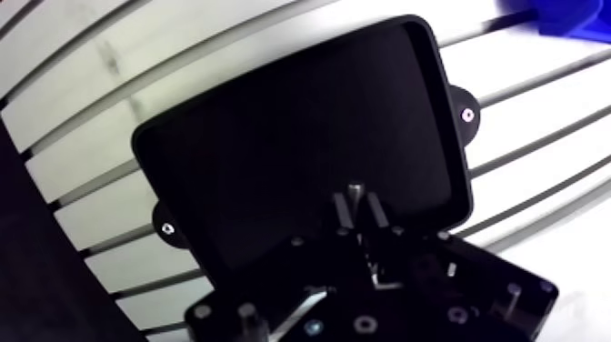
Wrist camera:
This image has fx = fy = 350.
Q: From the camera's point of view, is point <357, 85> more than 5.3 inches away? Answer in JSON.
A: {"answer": true}
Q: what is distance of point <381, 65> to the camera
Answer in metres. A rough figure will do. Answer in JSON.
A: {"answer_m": 0.19}
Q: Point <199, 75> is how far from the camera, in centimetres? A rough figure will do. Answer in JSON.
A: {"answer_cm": 21}
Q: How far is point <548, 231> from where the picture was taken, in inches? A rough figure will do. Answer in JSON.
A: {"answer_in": 10}
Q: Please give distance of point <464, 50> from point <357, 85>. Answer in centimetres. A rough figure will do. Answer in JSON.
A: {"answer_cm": 8}
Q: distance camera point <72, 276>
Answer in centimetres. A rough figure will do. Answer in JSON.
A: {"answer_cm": 26}
